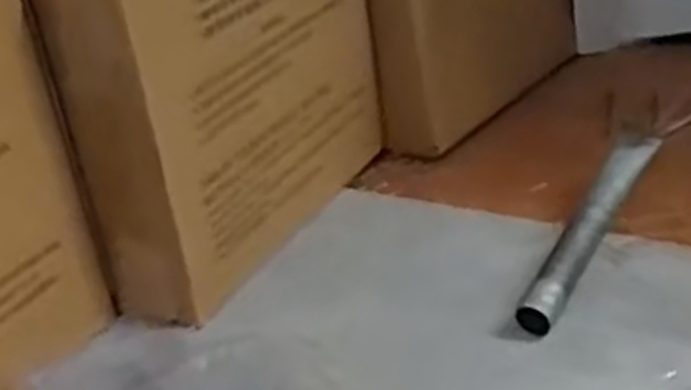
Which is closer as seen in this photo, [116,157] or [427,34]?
[116,157]

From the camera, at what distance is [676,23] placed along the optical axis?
1059 mm

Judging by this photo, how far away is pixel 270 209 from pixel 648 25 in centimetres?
50.2

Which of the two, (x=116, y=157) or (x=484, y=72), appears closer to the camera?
(x=116, y=157)

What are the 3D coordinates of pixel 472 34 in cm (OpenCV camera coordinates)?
(11.5, -14.5, 93.3)

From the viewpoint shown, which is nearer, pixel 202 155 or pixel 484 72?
pixel 202 155

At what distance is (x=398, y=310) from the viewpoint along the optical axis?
679 millimetres

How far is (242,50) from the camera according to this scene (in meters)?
0.72

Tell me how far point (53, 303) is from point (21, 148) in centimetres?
10.3

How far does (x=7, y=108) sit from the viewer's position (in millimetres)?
637

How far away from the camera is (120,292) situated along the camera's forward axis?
0.73 meters

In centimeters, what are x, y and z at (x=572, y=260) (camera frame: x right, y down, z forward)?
(14.7, 4.2, 68.0)

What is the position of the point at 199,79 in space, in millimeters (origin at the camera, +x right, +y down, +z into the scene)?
(-96, -76, 684)

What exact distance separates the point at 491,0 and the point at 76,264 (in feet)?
1.51

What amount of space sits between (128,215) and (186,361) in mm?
113

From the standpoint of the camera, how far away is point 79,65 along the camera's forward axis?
652 mm

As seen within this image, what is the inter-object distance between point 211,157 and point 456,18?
307 mm

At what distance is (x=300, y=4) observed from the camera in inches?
30.54

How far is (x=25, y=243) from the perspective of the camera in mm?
666

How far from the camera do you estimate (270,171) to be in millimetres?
770

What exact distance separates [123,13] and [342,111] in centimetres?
27.2
